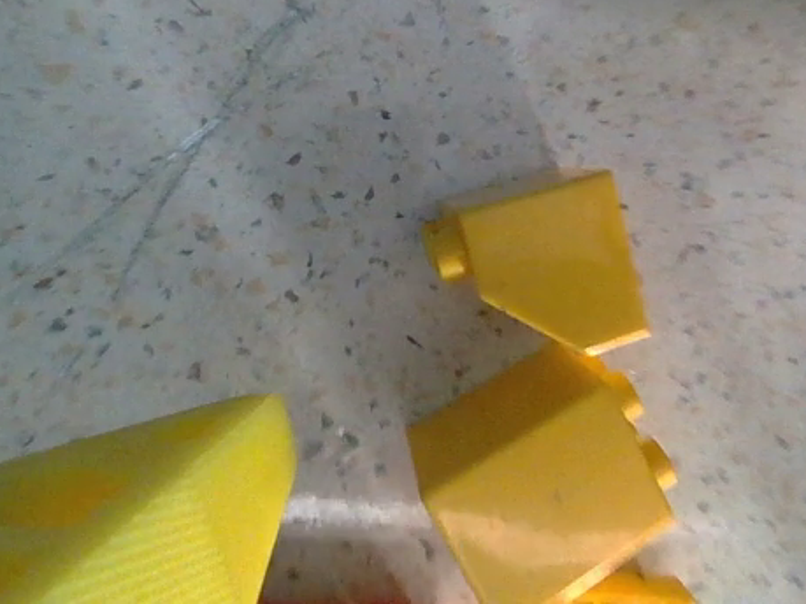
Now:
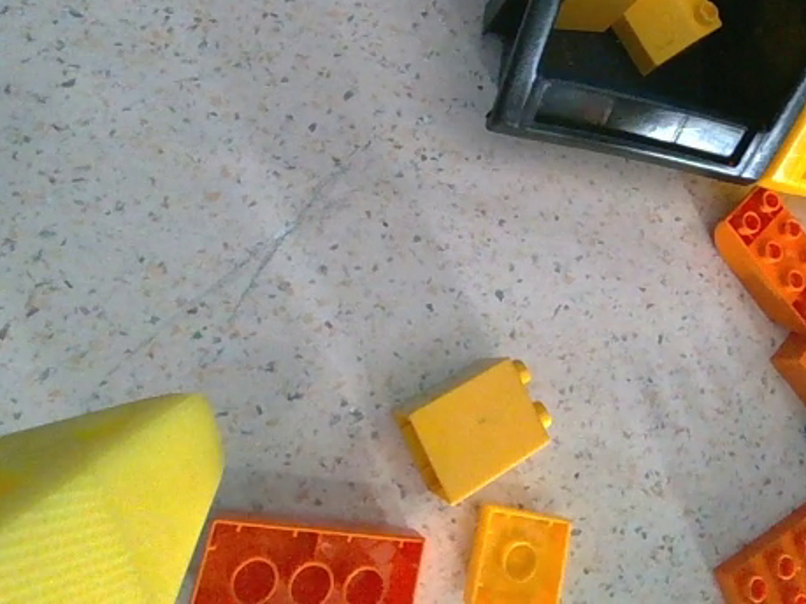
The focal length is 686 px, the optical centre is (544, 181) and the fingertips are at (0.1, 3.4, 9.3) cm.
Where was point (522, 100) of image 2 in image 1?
out of view
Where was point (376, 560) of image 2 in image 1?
out of view
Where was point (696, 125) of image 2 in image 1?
out of view
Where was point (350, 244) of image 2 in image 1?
[322, 154]
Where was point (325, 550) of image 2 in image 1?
out of view
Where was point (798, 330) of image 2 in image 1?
out of view
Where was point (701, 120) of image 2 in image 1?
out of view
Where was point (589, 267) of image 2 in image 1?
[740, 180]
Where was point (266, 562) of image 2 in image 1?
out of view
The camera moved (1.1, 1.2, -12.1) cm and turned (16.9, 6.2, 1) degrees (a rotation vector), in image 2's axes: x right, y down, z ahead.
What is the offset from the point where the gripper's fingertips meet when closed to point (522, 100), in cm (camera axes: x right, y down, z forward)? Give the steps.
Match in image 1: out of view, so can't triangulate
Estimated depth ~ 24.7 cm
Right of the camera = (x - centre x) * depth / focal length = (522 - 544) * 24.7 / 686 = -0.8 cm
Down from the camera = (y - centre y) * depth / focal length = (100 - 181) * 24.7 / 686 = -2.9 cm
Offset = (right, down, depth) - fingertips = (-0.8, -2.9, 24.7) - (0.1, 3.4, 9.3) = (-0.9, -6.3, 15.4) cm
Would closing now pinch that exact spot? no
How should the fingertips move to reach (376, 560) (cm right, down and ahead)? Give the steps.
Match in image 1: out of view, so can't triangulate
Estimated depth ~ 21.0 cm
Right of the camera = (x - centre x) * depth / focal length = (376 - 544) * 21.0 / 686 = -5.1 cm
Down from the camera = (y - centre y) * depth / focal length = (560 - 181) * 21.0 / 686 = 11.6 cm
Offset = (right, down, depth) - fingertips = (-5.1, 11.6, 21.0) - (0.1, 3.4, 9.3) = (-5.2, 8.2, 11.7) cm
Would closing now pinch that exact spot? no
